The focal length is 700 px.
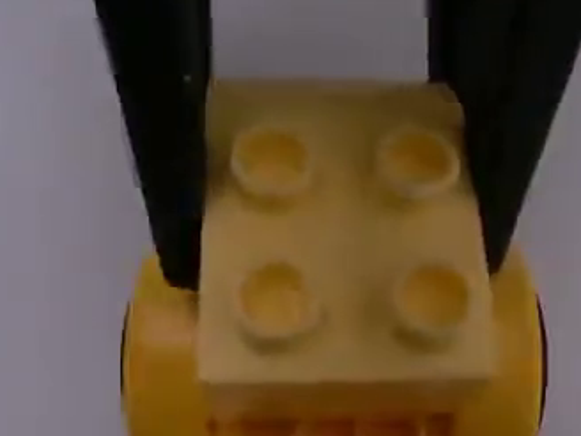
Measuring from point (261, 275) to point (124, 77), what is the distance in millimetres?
24

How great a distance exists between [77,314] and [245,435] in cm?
5.7

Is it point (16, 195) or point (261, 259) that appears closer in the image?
point (261, 259)

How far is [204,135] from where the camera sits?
0.249ft

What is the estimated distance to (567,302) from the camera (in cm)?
12.6

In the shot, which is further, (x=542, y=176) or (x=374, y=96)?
(x=542, y=176)

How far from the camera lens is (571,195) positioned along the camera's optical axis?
0.14m

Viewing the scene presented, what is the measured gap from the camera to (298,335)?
7.0 cm

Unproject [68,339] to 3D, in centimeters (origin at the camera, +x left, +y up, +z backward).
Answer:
(4.1, -2.2, -12.7)

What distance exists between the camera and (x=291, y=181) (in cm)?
7.9

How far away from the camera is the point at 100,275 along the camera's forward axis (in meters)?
0.14

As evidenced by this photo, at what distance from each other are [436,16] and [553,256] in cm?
5.7

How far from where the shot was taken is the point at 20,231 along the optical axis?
0.14 metres

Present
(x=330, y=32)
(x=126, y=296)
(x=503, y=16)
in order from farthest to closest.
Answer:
(x=330, y=32) → (x=126, y=296) → (x=503, y=16)

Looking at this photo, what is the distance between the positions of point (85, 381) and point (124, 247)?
3.0 cm

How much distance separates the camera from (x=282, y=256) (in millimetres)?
75

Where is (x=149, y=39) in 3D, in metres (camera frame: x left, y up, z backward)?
(0.013, 0.017, -0.068)

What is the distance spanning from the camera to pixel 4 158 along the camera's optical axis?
15.8 centimetres

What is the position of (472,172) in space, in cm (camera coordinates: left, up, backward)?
(-2.1, 0.5, -8.1)

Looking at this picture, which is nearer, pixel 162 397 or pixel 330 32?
pixel 162 397

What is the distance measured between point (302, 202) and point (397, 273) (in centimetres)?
1.4

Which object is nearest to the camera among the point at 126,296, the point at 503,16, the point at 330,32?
the point at 503,16

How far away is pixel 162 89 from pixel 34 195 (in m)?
0.09
